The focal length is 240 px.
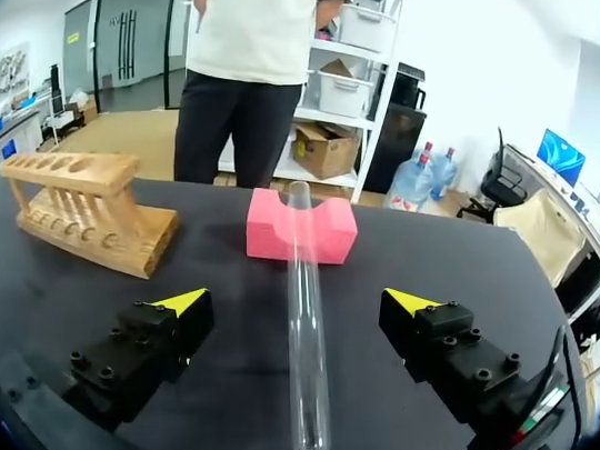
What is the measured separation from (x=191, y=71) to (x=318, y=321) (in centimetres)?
69.4

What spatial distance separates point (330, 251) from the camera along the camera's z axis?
18.3 cm

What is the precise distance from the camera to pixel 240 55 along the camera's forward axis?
47.0cm

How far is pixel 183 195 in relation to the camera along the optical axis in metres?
0.227

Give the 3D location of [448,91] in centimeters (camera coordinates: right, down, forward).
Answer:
(117.2, -103.4, 135.5)

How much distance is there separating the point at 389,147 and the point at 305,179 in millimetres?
623

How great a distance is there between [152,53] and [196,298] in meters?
3.713

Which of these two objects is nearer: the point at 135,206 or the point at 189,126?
the point at 135,206

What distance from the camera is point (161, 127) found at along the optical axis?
2.155m

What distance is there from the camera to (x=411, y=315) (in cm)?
7.6

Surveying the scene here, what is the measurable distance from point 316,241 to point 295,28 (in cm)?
60.4

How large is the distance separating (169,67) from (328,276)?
3.516m

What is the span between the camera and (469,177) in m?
1.849

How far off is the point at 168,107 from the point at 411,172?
10.613 ft

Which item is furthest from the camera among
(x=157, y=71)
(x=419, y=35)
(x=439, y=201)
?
(x=157, y=71)

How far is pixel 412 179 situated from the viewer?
1.277 m

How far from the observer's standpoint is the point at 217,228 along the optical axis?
0.202 meters

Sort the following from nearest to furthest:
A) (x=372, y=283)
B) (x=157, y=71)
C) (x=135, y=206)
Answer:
(x=135, y=206) → (x=372, y=283) → (x=157, y=71)

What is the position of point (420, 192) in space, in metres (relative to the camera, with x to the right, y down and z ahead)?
(0.737, -0.189, 1.295)

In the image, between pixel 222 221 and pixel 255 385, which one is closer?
pixel 255 385

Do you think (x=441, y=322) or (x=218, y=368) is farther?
(x=218, y=368)

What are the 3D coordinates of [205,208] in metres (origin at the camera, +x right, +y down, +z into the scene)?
(-0.094, -0.016, 0.219)

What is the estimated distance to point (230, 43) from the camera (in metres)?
0.445
